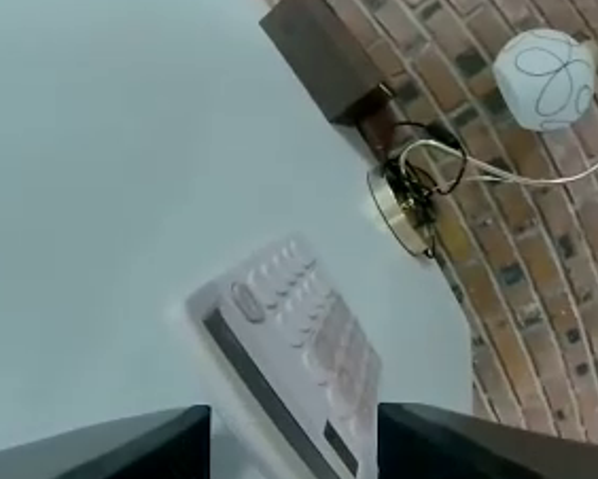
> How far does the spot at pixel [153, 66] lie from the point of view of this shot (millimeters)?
Depth: 207 millimeters.
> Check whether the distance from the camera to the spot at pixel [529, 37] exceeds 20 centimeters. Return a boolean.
true
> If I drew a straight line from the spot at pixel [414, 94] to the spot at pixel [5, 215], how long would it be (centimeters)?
They're about 57.2 centimeters apart.
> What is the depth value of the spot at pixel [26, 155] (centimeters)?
It's roughly 11.2 centimeters from the lens.
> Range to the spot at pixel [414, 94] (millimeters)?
Close to 511 millimeters.
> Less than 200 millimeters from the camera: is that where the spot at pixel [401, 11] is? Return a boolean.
false
